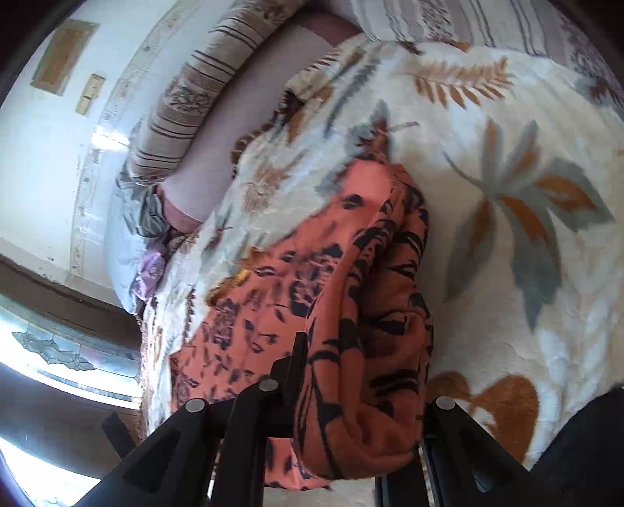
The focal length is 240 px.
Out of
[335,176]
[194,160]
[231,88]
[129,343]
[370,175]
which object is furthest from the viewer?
[129,343]

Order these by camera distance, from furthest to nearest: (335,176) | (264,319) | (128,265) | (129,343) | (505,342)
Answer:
1. (129,343)
2. (128,265)
3. (335,176)
4. (264,319)
5. (505,342)

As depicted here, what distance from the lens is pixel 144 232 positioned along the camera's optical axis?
24.48 inches

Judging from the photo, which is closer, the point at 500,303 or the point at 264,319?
the point at 500,303

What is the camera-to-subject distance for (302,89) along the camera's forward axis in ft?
1.304

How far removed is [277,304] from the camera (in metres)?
0.227

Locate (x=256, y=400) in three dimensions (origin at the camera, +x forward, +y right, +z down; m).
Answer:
(0.072, -0.021, 0.042)

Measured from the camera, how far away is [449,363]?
0.124 m

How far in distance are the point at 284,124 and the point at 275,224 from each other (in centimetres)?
27.7

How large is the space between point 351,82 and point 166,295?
0.753 m

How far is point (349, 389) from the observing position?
0.065 meters

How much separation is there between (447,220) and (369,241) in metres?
0.088

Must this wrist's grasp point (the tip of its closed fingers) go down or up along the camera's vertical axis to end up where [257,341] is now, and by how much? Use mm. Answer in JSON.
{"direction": "down", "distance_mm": 30}

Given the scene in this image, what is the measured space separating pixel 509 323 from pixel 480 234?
0.062m

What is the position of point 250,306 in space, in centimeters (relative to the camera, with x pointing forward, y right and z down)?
(25.9, -7.3, 3.5)

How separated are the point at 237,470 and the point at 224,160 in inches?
25.19

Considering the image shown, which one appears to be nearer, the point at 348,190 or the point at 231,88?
the point at 348,190

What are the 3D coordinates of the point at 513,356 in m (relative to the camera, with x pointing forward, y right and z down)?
(0.097, 0.112, 0.046)

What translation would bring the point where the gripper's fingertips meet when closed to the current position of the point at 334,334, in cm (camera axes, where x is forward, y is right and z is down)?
(-5.3, 0.5, -1.7)

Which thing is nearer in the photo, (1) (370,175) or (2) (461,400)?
(2) (461,400)

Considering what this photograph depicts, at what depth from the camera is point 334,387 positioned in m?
0.064

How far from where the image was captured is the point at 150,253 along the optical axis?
0.643 metres

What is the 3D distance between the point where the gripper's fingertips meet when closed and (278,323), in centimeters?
9.7

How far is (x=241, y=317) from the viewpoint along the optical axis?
0.264 m

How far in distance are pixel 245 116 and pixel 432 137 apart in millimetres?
476

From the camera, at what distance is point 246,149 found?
0.507 meters

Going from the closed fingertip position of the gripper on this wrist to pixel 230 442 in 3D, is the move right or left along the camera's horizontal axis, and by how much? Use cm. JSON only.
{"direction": "left", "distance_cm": 2.5}
